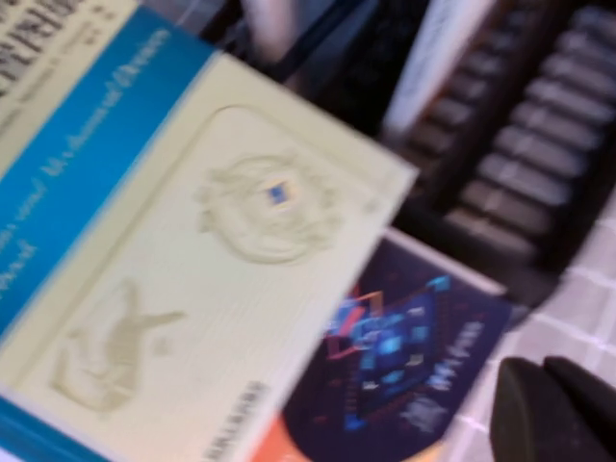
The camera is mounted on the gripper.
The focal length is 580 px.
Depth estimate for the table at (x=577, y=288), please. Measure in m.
0.382 m or so.
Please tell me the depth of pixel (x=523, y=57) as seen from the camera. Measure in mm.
Around 416 mm.
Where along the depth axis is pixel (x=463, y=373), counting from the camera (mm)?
It's 272 mm away.
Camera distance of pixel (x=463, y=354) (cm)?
27.5 cm or so.
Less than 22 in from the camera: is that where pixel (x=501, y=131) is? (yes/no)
Yes
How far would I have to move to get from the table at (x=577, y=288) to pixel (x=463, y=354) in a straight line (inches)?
Best guess: 5.9 in.
